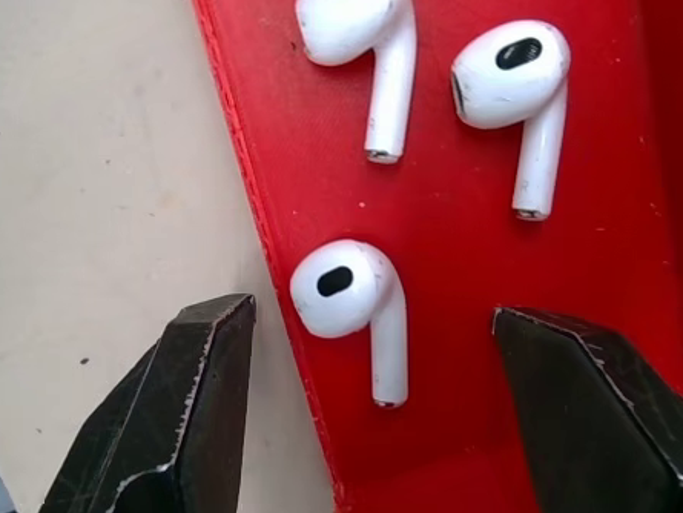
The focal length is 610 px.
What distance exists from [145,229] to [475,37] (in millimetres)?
65

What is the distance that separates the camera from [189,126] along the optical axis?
0.344 feet

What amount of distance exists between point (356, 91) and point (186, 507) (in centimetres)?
7.0

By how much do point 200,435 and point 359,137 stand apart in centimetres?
5.8

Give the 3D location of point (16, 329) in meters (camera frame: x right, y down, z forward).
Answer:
(-0.060, 0.013, 0.110)

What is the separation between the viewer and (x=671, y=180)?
0.342 ft

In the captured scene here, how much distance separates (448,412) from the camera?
0.111 meters

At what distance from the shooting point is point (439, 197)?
0.347 feet

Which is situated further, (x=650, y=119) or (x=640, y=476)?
(x=650, y=119)

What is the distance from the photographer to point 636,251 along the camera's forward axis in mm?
108

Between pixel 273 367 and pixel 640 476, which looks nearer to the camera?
pixel 640 476

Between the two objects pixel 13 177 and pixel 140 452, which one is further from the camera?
pixel 13 177

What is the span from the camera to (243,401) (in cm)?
10.4

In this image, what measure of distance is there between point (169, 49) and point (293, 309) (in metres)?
0.049

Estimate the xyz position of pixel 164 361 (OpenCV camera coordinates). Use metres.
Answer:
(-0.023, 0.014, 0.078)

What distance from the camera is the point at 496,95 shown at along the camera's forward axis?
9.5cm

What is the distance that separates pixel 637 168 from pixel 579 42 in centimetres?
2.4

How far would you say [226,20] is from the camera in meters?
0.101

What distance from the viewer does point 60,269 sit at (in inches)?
4.26

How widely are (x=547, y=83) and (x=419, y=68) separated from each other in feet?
0.069

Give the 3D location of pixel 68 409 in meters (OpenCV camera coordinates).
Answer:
(-0.052, 0.029, 0.113)
